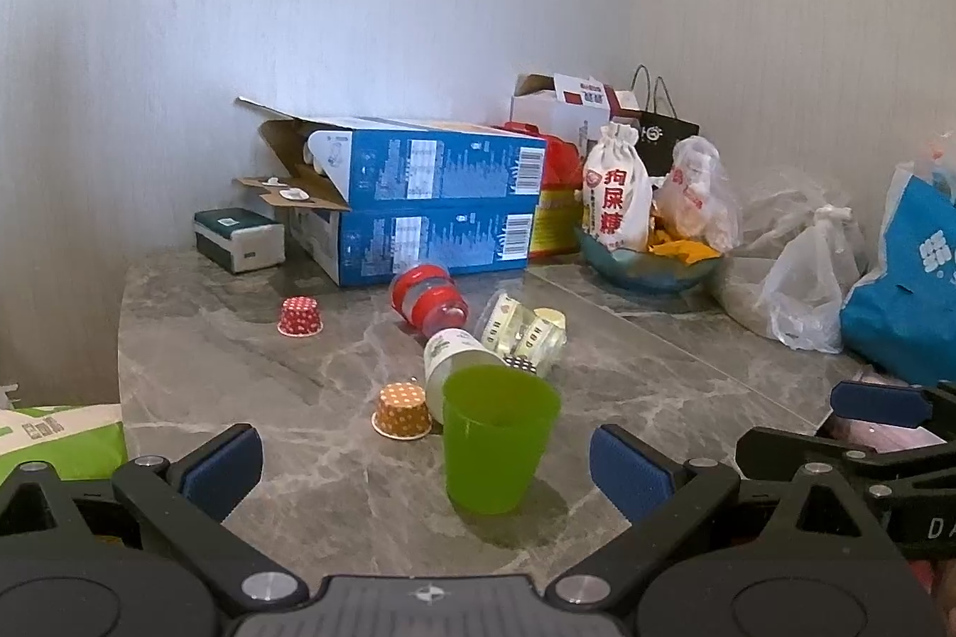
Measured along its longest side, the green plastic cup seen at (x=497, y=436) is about 102mm.
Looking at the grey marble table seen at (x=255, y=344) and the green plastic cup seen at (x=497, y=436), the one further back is the grey marble table.
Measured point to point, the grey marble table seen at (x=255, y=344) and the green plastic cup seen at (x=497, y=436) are 319mm apart.
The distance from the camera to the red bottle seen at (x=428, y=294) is 547mm.
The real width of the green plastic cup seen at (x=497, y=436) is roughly 65mm.
